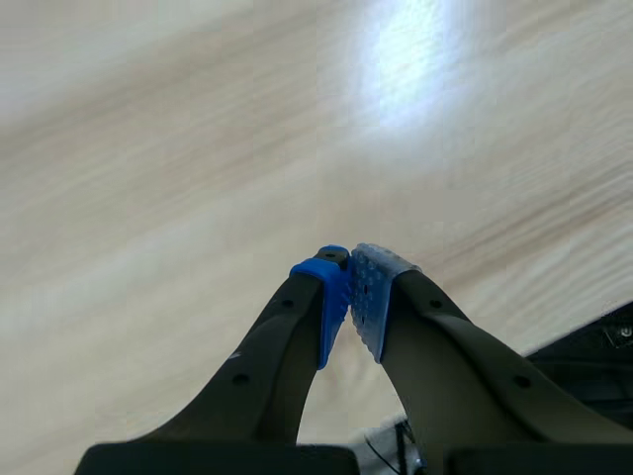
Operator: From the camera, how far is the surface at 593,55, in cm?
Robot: Approx. 18 centimeters.
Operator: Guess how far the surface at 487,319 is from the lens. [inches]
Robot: Approx. 7 inches.
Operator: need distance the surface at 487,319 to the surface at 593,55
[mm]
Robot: Approx. 134 millimeters.
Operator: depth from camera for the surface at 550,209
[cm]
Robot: Approx. 17 centimeters.
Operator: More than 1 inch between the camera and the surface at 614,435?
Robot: Yes.
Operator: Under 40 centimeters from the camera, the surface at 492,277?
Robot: Yes.
